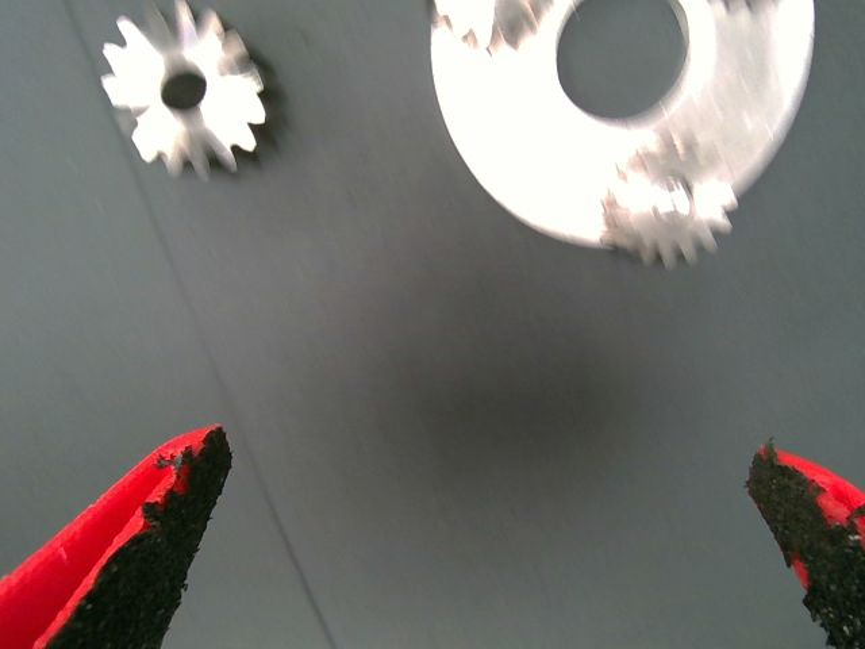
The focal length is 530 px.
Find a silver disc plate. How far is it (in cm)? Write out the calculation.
Position in the image: (534, 189)
Edge pixels: (446, 123), (791, 123)
Apparent size = 791 - 446 = 345 px
True size ≈ 13.6 cm
Distance from the camera = focal length × true size / apparent size = 530 × 13.6 / 345 = 20.9 cm
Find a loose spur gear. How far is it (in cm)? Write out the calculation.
Position in the image: (184, 92)
Edge pixels: (134, 116), (248, 57)
Apparent size = √((248 - 134)² + (116 - 57)²) = 128 px
True size ≈ 4.3 cm
Distance from the camera = focal length × true size / apparent size = 530 × 4.3 / 128 = 17.8 cm
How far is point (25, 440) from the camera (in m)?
0.236
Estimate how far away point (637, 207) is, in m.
0.213
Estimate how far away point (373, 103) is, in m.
0.204
